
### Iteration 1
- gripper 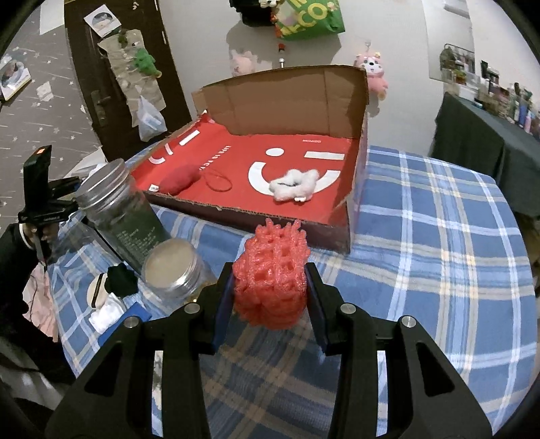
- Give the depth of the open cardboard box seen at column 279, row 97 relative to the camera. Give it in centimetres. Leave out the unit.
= 35.4
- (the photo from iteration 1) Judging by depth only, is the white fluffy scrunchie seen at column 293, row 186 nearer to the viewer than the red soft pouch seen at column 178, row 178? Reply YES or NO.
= YES

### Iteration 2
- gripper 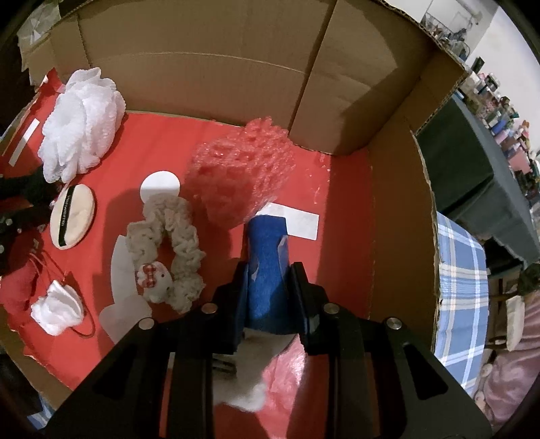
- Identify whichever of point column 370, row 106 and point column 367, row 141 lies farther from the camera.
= point column 367, row 141

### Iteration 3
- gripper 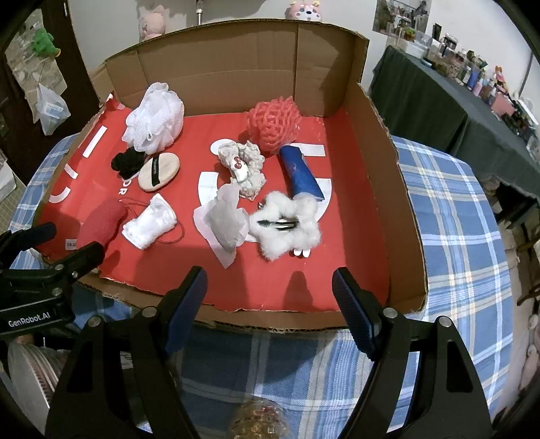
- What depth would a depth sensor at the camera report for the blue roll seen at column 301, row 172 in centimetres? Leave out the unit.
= 19.4
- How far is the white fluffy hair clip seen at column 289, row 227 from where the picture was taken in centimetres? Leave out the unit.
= 16.9
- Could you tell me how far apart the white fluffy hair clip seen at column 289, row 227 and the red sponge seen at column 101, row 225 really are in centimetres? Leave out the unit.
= 18.2
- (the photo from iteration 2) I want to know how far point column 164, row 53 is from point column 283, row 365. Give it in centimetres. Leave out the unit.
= 23.5
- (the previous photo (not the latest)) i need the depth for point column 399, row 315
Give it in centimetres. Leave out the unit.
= 7.7
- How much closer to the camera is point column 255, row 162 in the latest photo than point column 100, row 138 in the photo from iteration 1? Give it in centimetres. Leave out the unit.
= 74.6
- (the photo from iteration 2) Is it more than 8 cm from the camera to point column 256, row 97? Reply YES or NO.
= YES
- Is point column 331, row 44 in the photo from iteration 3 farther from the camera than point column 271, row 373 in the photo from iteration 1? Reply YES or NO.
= YES
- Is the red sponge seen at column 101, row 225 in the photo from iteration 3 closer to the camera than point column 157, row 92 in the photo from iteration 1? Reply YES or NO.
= YES
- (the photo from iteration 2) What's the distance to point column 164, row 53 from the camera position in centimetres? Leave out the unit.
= 10.7
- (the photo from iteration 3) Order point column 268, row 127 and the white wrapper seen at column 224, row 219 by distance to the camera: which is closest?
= white wrapper seen at column 224, row 219
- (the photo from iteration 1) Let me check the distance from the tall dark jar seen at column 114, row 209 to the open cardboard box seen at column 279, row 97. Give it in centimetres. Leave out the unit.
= 34.4
